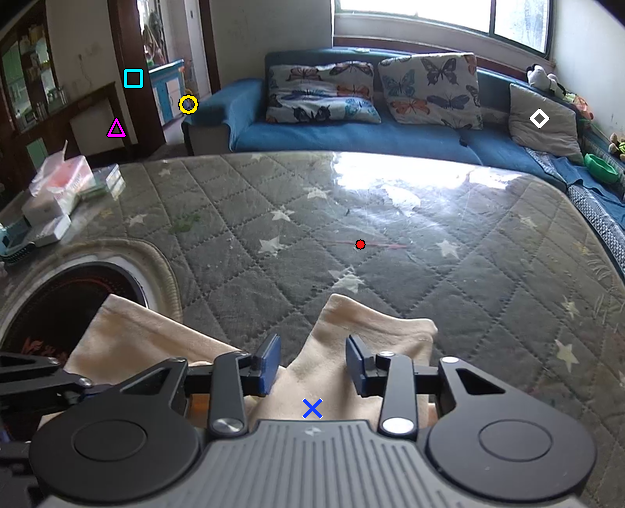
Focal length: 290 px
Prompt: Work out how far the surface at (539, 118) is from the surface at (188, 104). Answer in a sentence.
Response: The estimated distance from the surface at (188, 104) to the surface at (539, 118) is 367 centimeters.

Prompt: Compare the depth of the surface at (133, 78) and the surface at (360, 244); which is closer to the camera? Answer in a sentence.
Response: Between the surface at (133, 78) and the surface at (360, 244), the one more in the foreground is the surface at (360, 244).

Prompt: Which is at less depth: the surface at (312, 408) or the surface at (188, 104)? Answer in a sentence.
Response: Weighing the surface at (312, 408) against the surface at (188, 104) for camera distance, the nearer is the surface at (312, 408).

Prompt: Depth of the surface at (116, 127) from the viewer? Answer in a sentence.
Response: The surface at (116, 127) is at a depth of 179 centimeters.

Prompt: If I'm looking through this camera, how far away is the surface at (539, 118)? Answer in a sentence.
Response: The camera sees the surface at (539, 118) at a depth of 121 centimeters.

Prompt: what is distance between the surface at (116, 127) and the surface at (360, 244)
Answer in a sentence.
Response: The estimated distance from the surface at (360, 244) to the surface at (116, 127) is 257 centimeters.

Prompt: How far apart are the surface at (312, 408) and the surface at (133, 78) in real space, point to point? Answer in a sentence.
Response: The surface at (312, 408) and the surface at (133, 78) are 258 centimeters apart.

